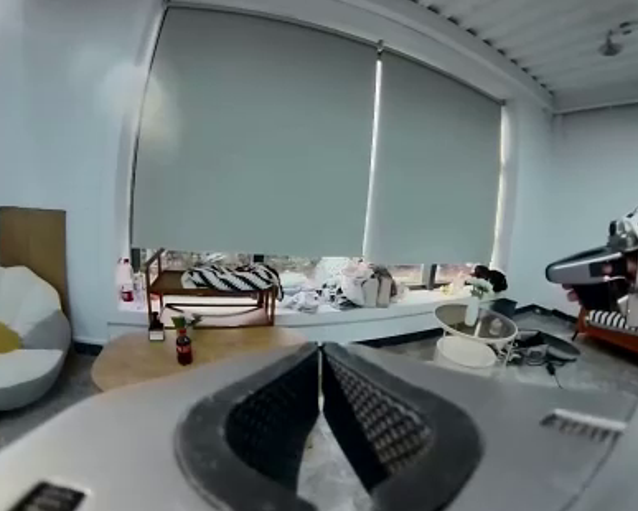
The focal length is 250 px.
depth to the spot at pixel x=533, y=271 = 266.6 cm
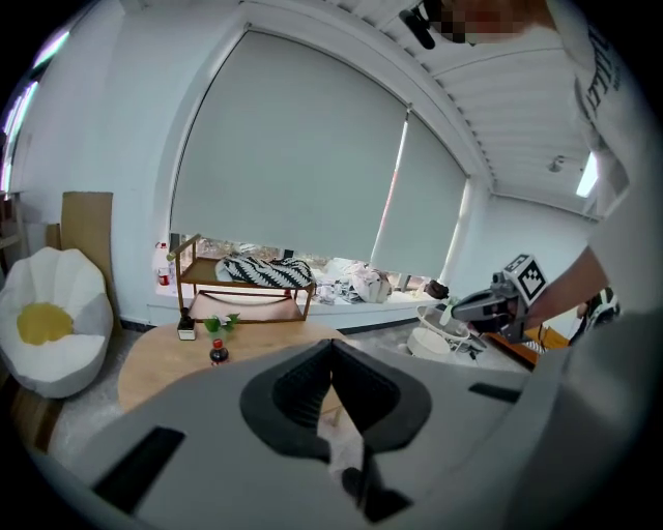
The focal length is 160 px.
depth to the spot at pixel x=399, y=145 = 130.0 cm
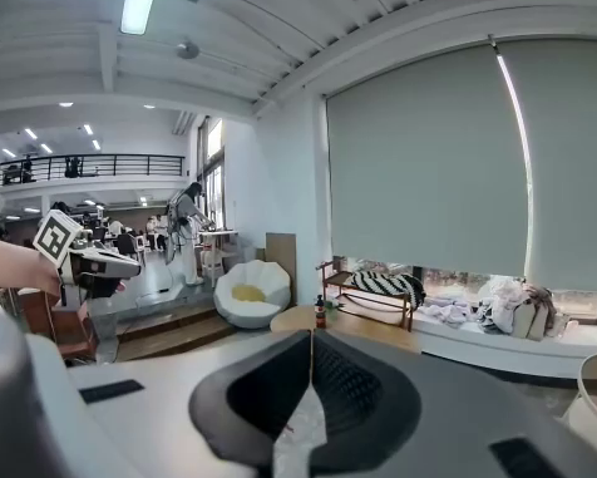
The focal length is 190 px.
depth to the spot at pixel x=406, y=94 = 125.2 cm
